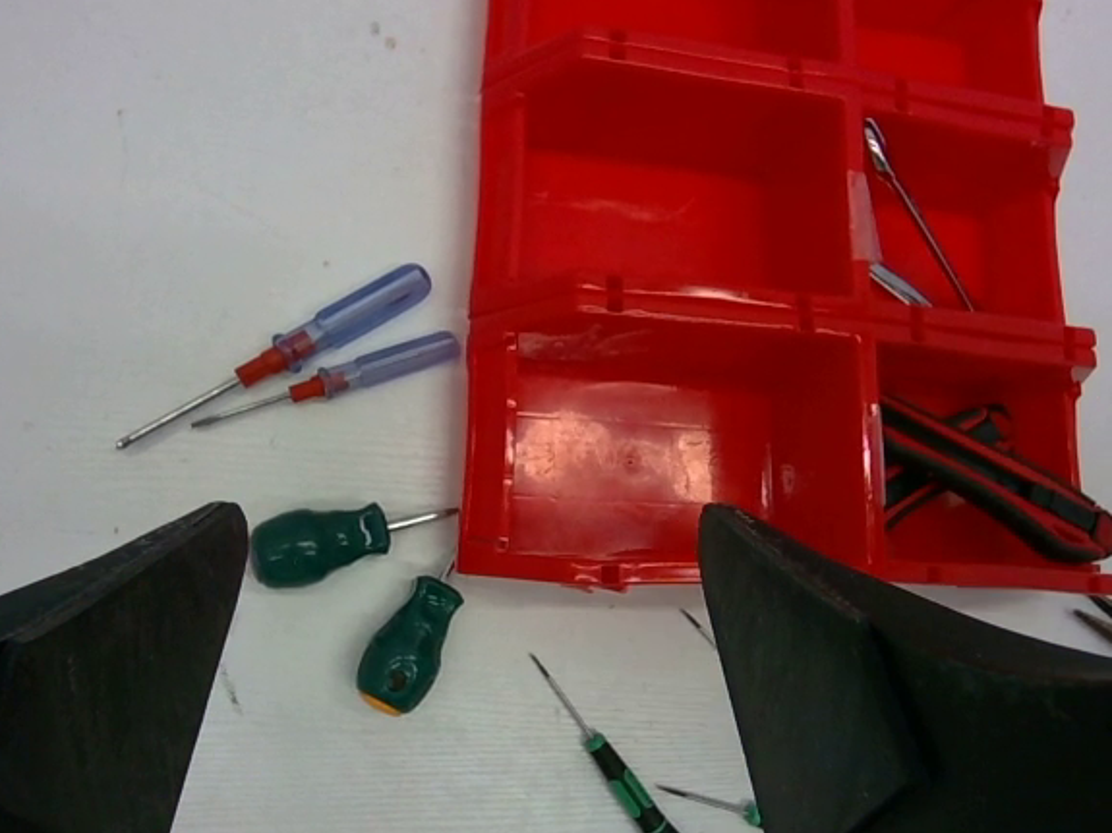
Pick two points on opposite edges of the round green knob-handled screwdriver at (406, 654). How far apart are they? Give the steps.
Real size ≈ 5.9 cm
Opposite edges: (375, 706), (448, 585)
Size in pixels = √((448 - 375)² + (706 - 585)²) = 141 px
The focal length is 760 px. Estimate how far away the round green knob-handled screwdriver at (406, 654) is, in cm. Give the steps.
Distance from the camera = focal length × real size / size in pixels = 760 × 5.9 / 141 = 31.8 cm
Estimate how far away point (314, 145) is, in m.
0.38
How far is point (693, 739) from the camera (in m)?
0.37
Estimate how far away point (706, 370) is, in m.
0.38
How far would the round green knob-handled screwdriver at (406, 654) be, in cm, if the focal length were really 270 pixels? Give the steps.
Distance from the camera = focal length × real size / size in pixels = 270 × 5.9 / 141 = 11.3 cm
